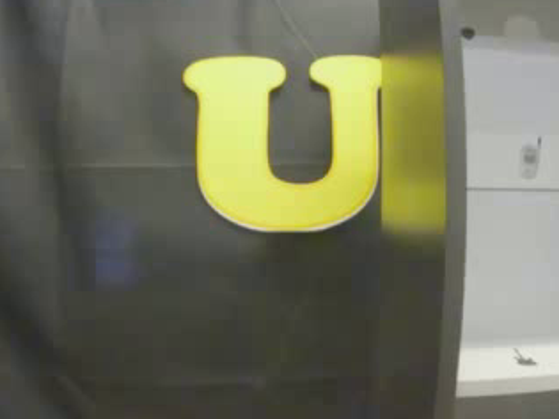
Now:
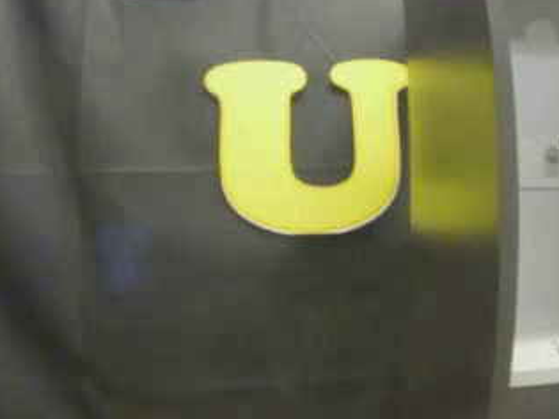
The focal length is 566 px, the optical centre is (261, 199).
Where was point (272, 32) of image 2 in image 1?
[253, 28]
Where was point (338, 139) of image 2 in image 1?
[316, 136]
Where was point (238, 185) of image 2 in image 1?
[214, 181]
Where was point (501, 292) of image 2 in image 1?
[446, 295]
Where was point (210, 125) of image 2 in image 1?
[188, 120]
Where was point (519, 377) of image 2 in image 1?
[467, 386]
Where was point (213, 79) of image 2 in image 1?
[192, 74]
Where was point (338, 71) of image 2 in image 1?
[318, 68]
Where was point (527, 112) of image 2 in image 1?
[505, 111]
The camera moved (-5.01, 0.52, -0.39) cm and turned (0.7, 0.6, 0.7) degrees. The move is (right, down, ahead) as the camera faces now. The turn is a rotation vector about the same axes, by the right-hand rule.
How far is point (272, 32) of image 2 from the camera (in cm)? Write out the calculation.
Same point in image 1: (253, 28)
Lens distortion: too large to triangulate
Depth ≈ 100.3 cm
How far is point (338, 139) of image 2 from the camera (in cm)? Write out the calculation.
Same point in image 1: (316, 136)
Lens distortion: too large to triangulate
Depth ≈ 97.3 cm
